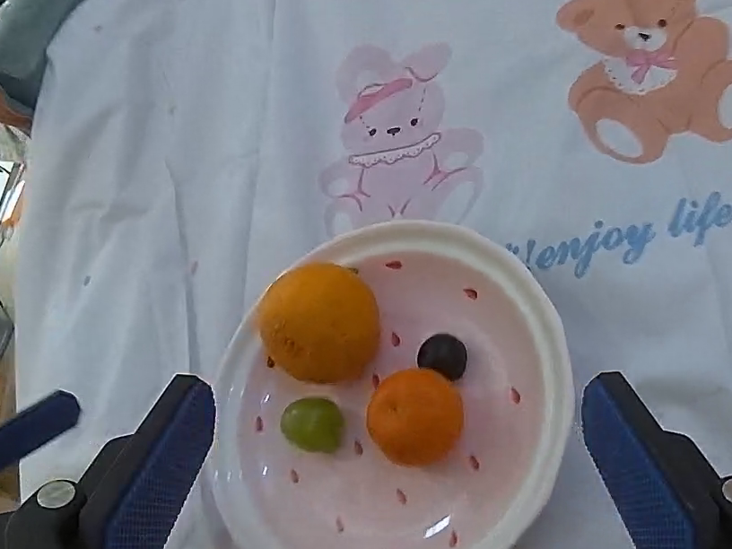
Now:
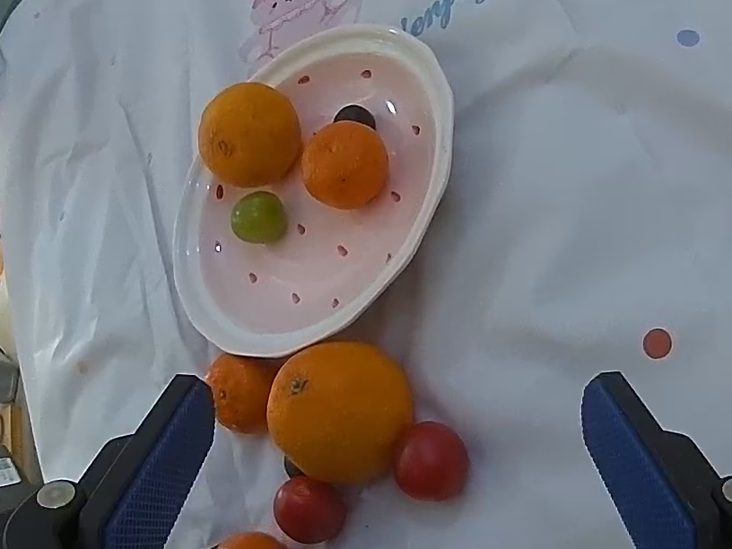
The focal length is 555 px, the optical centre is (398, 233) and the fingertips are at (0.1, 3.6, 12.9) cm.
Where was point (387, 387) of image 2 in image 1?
out of view
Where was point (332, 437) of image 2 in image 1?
out of view
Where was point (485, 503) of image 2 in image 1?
out of view
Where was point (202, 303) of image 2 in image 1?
[232, 486]
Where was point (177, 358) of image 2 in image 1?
[196, 530]
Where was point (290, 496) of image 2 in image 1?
out of view
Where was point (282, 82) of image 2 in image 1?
[366, 259]
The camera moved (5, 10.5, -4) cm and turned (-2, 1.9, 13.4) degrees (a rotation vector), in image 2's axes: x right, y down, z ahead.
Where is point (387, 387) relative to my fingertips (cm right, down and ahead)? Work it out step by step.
Same point in image 1: out of view, so can't triangulate
Depth ≈ 22.0 cm
Right of the camera = (x − centre x) × depth ÷ focal length = (387 − 398) × 22.0 ÷ 555 = -0.4 cm
Down from the camera = (y − centre y) × depth ÷ focal length = (387 − 233) × 22.0 ÷ 555 = 6.1 cm
Offset = (right, down, depth) − fingertips = (-0.4, 6.1, 22.0) − (0.1, 3.6, 12.9) = (-0.5, 2.5, 9.1) cm
Between the fingers? no
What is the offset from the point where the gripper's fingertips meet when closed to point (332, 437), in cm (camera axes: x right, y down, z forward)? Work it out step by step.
Same point in image 1: out of view, so can't triangulate
Depth ≈ 20.7 cm
Right of the camera ≈ -2.6 cm
Down from the camera ≈ 8.0 cm
Offset = (right, down, depth) − fingertips = (-2.6, 8.0, 20.7) − (0.1, 3.6, 12.9) = (-2.7, 4.4, 7.8) cm
Between the fingers? no
